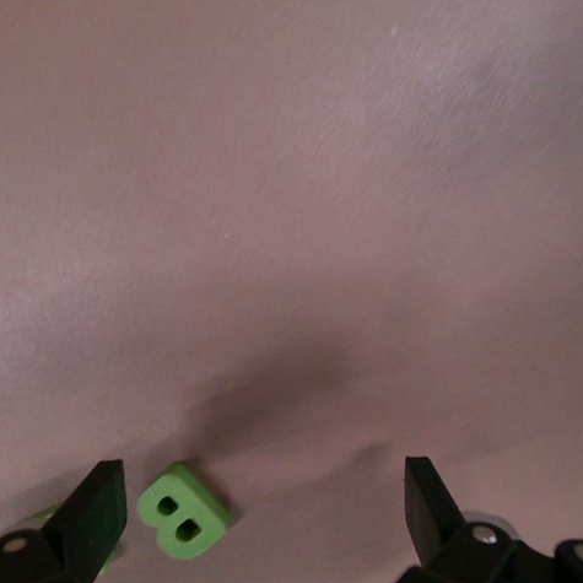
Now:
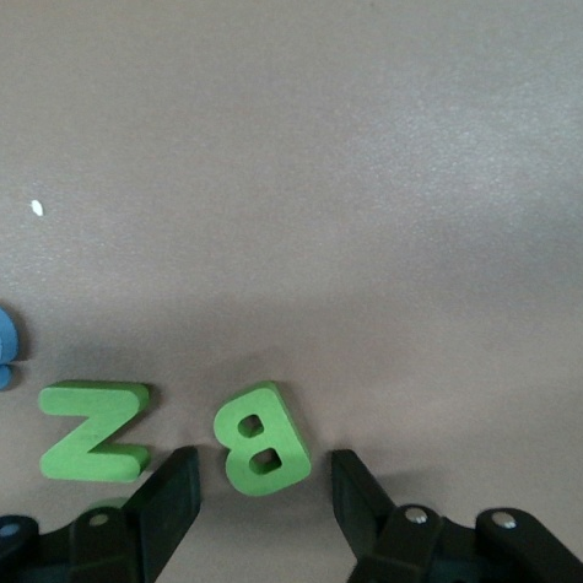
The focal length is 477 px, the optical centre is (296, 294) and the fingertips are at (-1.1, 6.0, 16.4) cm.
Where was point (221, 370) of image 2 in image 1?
[142, 468]
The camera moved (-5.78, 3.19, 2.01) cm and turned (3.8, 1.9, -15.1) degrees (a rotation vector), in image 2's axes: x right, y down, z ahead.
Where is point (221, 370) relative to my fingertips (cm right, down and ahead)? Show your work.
In image 1: (142, 468)
Lens distortion: small
With the camera's turn undone = (142, 468) rotated by (-3.8, -1.9, 15.1) degrees = (75, 456)
Shift in x = 75 - 221 = -146 px
Pixels from centre = 75 - 296 = -221 px
Depth = (focal length × move right - pixels from centre × move ahead) / shift = (477 × (-5.78) - (-221) × 2.01) / (-146) = (-2757.06 - (-444.21)) / (-146) = -2312.85 / (-146) = 15.8 cm
Right of the camera = (x - centre x) × depth / focal length = (221 - 296) × 15.8 / 477 = -2.5 cm
Down from the camera = (y - centre y) × depth / focal length = (370 - 294) × 15.8 / 477 = 2.5 cm
From the fingertips = (right, down, depth) - fingertips = (-2.5, 2.5, 15.8) - (-1.1, 6.0, 16.4) = (-1.4, -3.5, -0.6) cm
If I closed now, would that point be between the fingertips? no
